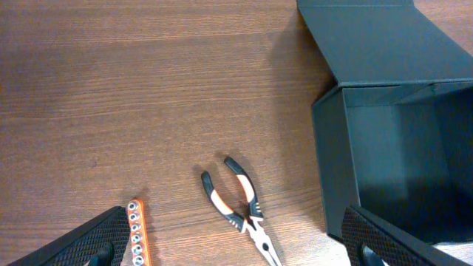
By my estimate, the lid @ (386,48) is 31.9 centimetres from the camera.
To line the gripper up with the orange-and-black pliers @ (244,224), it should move 0.9 centimetres right and 16.2 centimetres down.
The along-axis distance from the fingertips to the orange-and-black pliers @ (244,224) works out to 14.8 centimetres.
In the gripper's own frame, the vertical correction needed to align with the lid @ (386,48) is 3.4 centimetres up.
